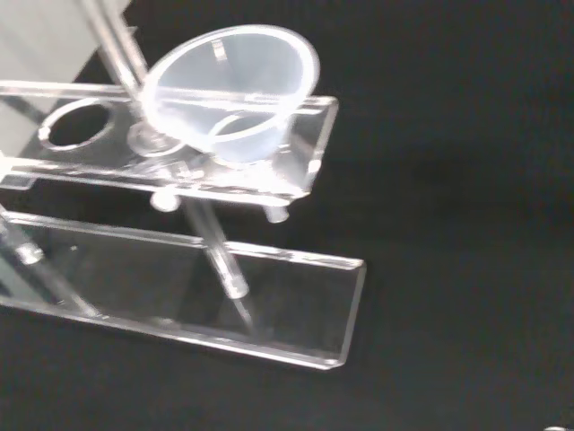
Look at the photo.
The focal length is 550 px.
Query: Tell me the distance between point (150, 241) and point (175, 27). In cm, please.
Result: About 37.5 centimeters apart.
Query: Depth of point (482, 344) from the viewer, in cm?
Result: Maybe 40.0 centimeters.
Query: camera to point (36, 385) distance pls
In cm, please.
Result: I'd estimate 44.1 centimeters.
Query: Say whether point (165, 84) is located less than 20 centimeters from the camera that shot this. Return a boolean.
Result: False
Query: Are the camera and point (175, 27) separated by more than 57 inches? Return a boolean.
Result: False
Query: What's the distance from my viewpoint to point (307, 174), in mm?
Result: Roughly 278 millimeters from the viewpoint.
